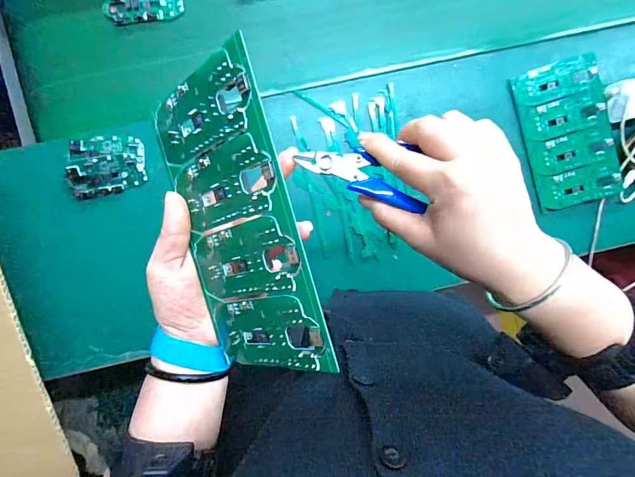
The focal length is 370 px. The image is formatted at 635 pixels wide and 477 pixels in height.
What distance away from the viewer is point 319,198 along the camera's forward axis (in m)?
0.49

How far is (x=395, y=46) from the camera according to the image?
1.611 ft

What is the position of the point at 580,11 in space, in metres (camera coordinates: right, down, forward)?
(0.351, -0.303, 0.494)

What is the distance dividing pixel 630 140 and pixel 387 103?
0.33m

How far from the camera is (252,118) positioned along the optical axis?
0.20 m

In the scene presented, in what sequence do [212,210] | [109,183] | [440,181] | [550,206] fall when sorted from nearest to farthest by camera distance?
[440,181], [212,210], [109,183], [550,206]

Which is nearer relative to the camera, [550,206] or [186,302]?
[186,302]

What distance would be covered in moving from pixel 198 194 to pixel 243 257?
0.181 feet

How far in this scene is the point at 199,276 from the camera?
0.27 metres

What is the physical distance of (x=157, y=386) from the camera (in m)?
0.28

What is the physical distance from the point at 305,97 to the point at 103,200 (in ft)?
0.96

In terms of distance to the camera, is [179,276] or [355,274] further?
[355,274]

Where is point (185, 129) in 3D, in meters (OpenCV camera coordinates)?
(-0.087, -0.072, 0.243)

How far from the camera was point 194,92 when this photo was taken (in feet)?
0.75

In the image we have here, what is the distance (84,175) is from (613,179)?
0.68 metres

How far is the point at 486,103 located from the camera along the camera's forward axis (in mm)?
492

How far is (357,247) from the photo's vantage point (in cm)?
50.1

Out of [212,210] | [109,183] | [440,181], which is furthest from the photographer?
[109,183]

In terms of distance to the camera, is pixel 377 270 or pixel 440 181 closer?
pixel 440 181

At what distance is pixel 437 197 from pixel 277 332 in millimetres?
128

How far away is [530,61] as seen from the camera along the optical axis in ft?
1.60

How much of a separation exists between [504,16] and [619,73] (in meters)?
0.17

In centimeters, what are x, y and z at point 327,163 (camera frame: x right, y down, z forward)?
(0.7, -5.3, 26.3)
